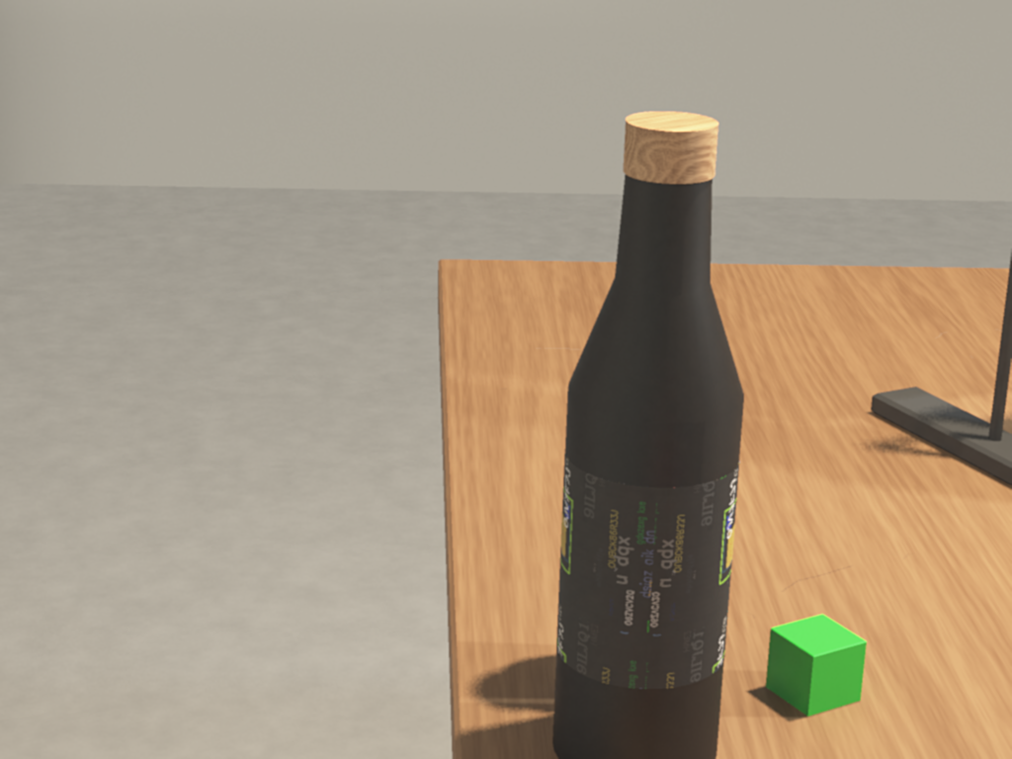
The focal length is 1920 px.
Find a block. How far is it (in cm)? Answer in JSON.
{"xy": [815, 664], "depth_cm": 71.5}
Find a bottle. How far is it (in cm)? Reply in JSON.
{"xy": [650, 473], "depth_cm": 63.0}
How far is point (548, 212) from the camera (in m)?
4.970
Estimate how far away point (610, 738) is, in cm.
66.6
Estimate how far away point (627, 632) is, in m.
0.651
